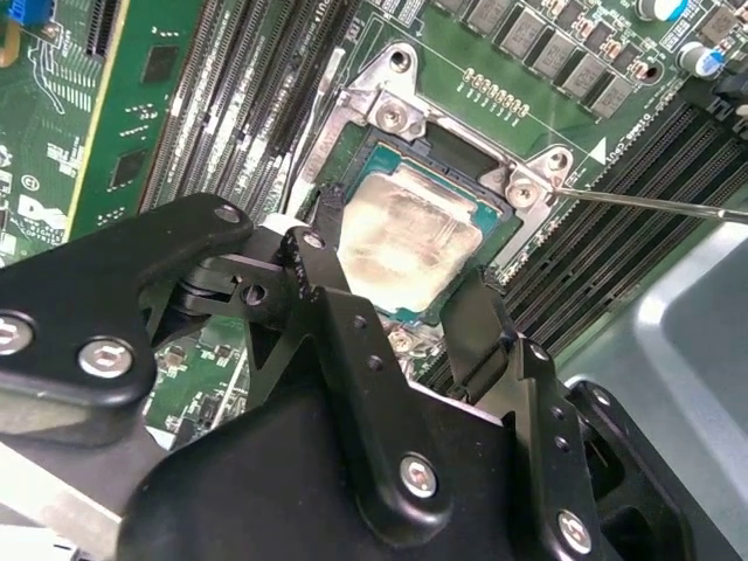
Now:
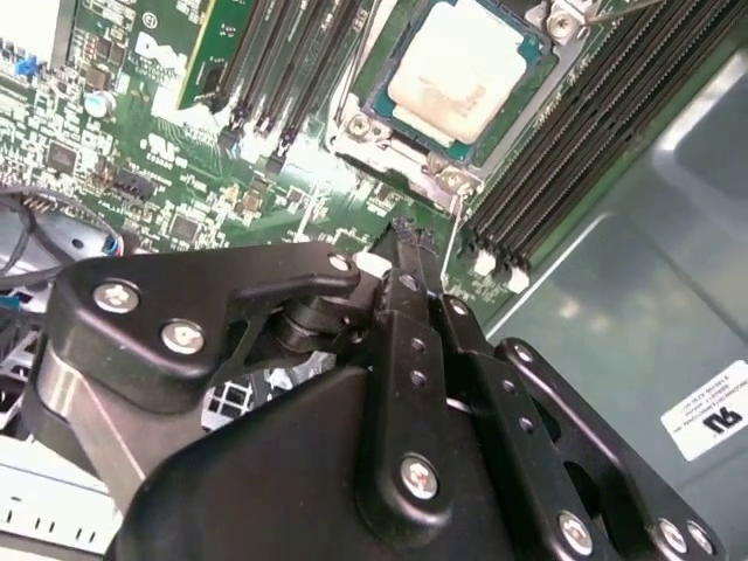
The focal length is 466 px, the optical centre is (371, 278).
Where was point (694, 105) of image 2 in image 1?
[684, 265]
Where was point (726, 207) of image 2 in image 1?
[719, 430]
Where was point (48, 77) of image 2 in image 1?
out of view
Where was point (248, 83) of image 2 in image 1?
hidden
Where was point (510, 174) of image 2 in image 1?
hidden
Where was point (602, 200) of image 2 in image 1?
[578, 357]
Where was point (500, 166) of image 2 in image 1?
hidden
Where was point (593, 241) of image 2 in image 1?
hidden
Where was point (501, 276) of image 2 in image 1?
hidden
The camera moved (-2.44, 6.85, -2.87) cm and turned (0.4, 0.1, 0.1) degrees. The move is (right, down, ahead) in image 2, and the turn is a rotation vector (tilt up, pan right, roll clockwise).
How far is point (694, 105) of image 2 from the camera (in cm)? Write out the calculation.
Match in image 1: (684, 265)
Lens distortion: small
Without the rotation = (684, 265) rotated by (-0.4, -0.1, -0.1) degrees = (683, 268)
Shift in y = 268 − 105 = 163 px
Pixels from centre = 268 − 278 = -10 px
Depth = (focal length × move down − pixels from centre × move ahead) / shift = (466 × 6.85 − (-10) × (-2.87)) / 163 = (3192.1 − 28.7) / 163 = 3163.4 / 163 = 19.4 cm
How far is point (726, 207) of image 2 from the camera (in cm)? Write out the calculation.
Match in image 1: (719, 430)
Lens distortion: small
Without the rotation = (719, 430) rotated by (-0.4, -0.1, -0.1) degrees = (719, 433)
Shift in y = 433 − 207 = 226 px
Pixels from centre = 433 − 278 = 155 px
Depth = (focal length × move down − pixels from centre × move ahead) / shift = (466 × 6.85 − 155 × (-2.87)) / 226 = (3192.1 − (-444.85)) / 226 = 3636.95 / 226 = 16.1 cm
